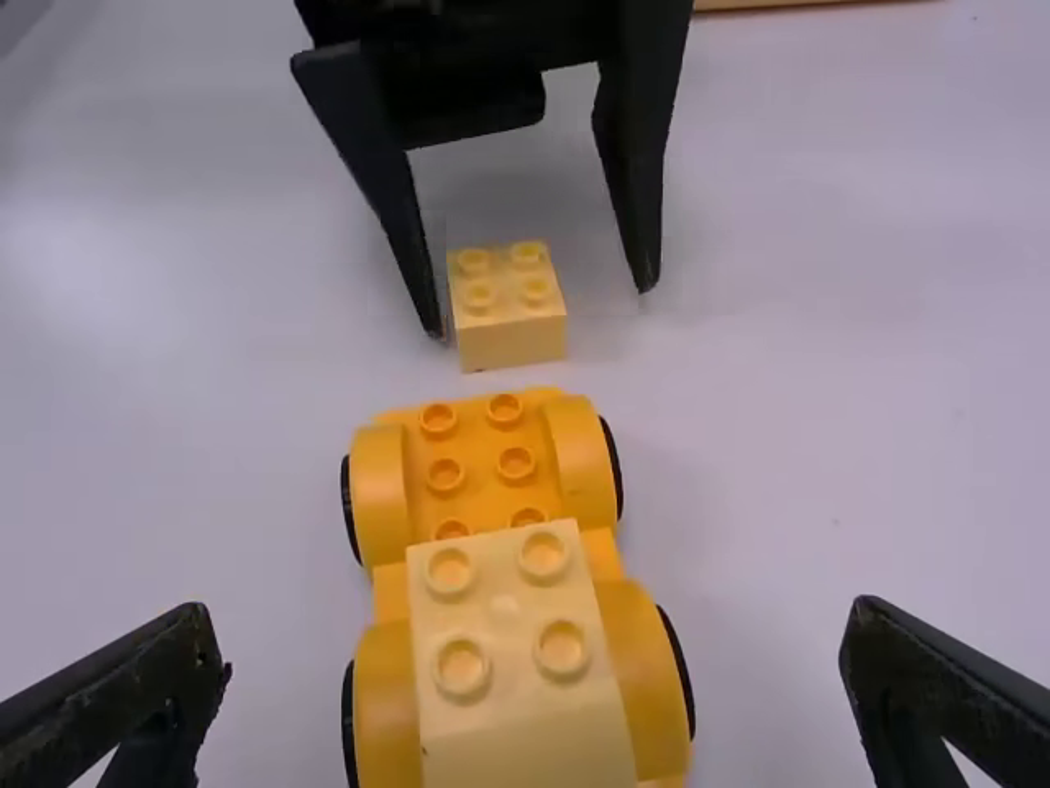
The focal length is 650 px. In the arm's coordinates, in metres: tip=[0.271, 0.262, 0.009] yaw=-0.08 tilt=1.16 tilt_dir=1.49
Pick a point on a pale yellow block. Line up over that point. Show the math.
Pale yellow block: at (519, 698)
Spot straight below the gripper: (532, 658)
Gap right in the picture ≈ -0.002 m
Gap up in the picture ≈ -0.005 m
Picture right, in the arm's axes = (cos(yaw), sin(yaw)) = (cos(-0.08), sin(-0.08)) = (0.997, -0.080)
Picture up, in the arm's axes = (-sin(yaw), cos(yaw)) = (0.080, 0.997)
Move = gap right × picture right + gap up × picture up = -0.002 × (0.997, -0.080) + (-0.005) × (0.080, 0.997) = (-0.002, -0.005) m
New position = tip + move = (0.271, 0.262) + (-0.002, -0.005) = (0.269, 0.257) m
Distance to move = √((-0.002)² + (-0.005)²) = 0.005 m
Lined up to begin with (within 0.02 m)? 0.005 < 0.02, so yes
